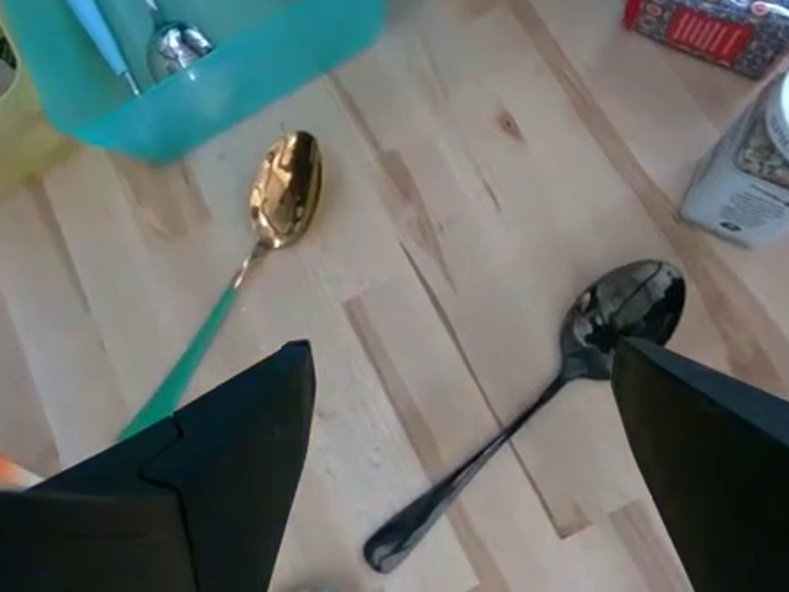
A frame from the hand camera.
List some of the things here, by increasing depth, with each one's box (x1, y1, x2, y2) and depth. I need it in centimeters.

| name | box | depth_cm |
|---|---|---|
| black spoon | [364, 260, 685, 574] | 26.4 |
| gold spoon | [119, 132, 323, 441] | 29.5 |

